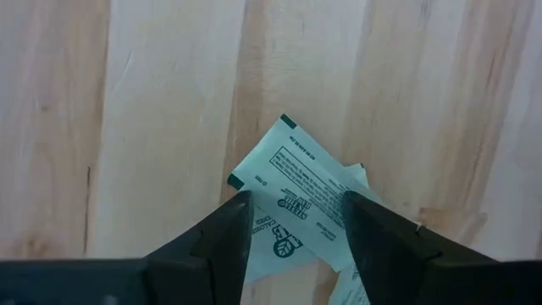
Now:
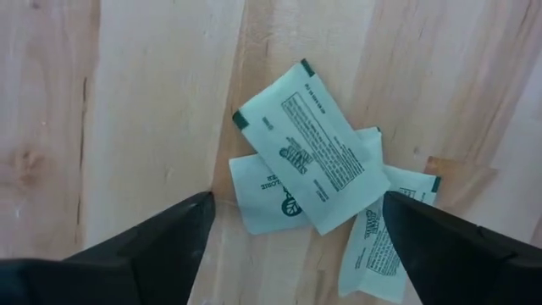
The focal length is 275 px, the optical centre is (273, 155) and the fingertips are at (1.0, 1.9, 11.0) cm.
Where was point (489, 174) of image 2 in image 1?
[478, 221]
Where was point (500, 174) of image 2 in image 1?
[488, 220]
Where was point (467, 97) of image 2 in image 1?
[449, 146]
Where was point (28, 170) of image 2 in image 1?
[34, 256]
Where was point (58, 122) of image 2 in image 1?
[63, 209]
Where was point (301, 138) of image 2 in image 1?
[295, 187]
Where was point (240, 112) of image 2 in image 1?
[234, 174]
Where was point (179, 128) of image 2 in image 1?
[179, 202]
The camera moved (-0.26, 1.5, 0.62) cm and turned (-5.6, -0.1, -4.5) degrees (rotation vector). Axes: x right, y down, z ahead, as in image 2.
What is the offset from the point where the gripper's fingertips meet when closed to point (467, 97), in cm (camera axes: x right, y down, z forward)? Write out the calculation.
Match in image 1: (449, 146)
Lens distortion: small
Without the rotation = (449, 146) rotated by (5.6, 0.1, 4.5) degrees = (452, 133)
Disparity in y = 133 - 97 = 36 px
Pixels from centre = 133 - 155 = -22 px
Depth = (focal length * move down - pixels from centre * move ahead) / disparity = (275 * 1.5 - (-22) * 0.62) / 36 = (412.5 - (-13.64)) / 36 = 426.14 / 36 = 11.8 cm
Right of the camera = (x - centre x) * depth / focal length = (467 - 273) * 11.8 / 275 = 8.3 cm
Down from the camera = (y - centre y) * depth / focal length = (97 - 155) * 11.8 / 275 = -2.5 cm
Offset = (right, down, depth) - fingertips = (8.3, -2.5, 11.8) - (1.0, 1.9, 11.0) = (7.3, -4.4, 0.8) cm
Would the fingertips close on that exact spot? no
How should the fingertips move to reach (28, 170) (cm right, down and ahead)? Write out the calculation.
Match in image 1: (34, 256)
Lens distortion: small
Without the rotation = (34, 256) rotated by (5.6, 0.1, 4.5) degrees = (35, 208)
Disparity in y = 208 - 170 = 38 px
Pixels from centre = 208 - 155 = 53 px
Depth = (focal length * move down - pixels from centre * move ahead) / disparity = (275 * 1.5 - 53 * 0.62) / 38 = (412.5 - 32.86) / 38 = 379.64 / 38 = 10.0 cm
Right of the camera = (x - centre x) * depth / focal length = (28 - 273) * 10.0 / 275 = -8.9 cm
Down from the camera = (y - centre y) * depth / focal length = (170 - 155) * 10.0 / 275 = 0.5 cm
Offset = (right, down, depth) - fingertips = (-8.9, 0.5, 10.0) - (1.0, 1.9, 11.0) = (-9.9, -1.4, -1.0) cm
Would the fingertips close on that exact spot? no
